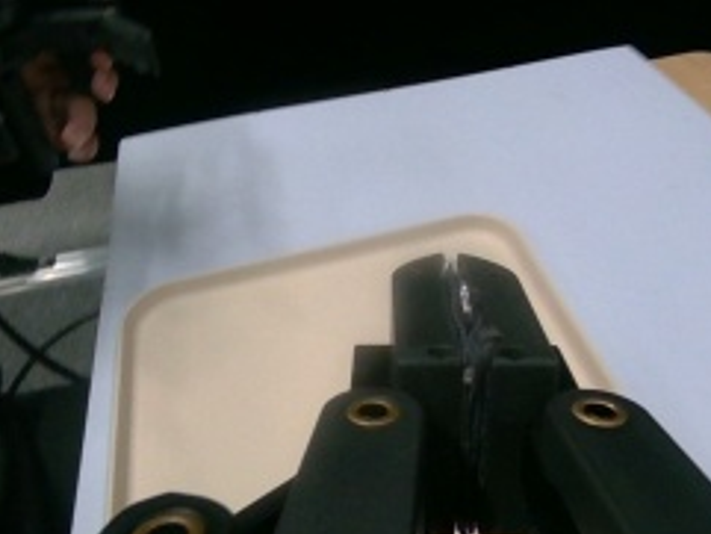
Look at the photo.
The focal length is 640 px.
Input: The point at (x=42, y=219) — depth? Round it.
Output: I'd estimate 61 in.
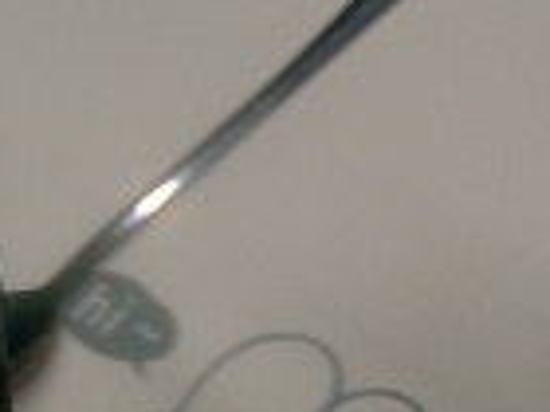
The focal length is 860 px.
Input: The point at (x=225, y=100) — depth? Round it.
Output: I'd estimate 9 in.
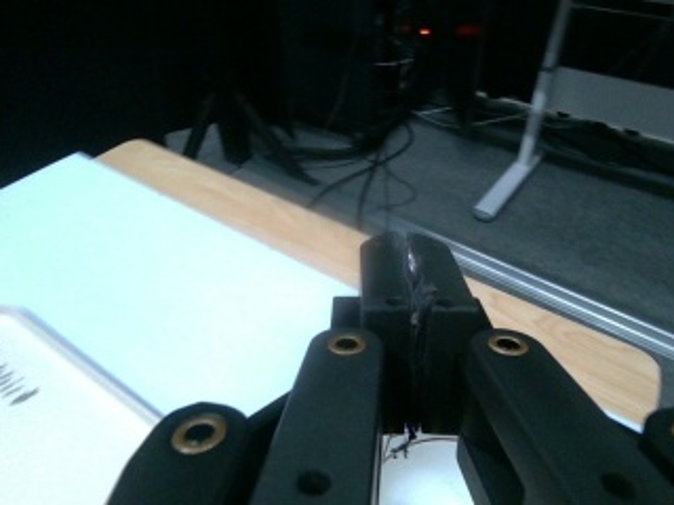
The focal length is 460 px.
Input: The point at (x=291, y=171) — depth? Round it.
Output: I'd estimate 67 in.
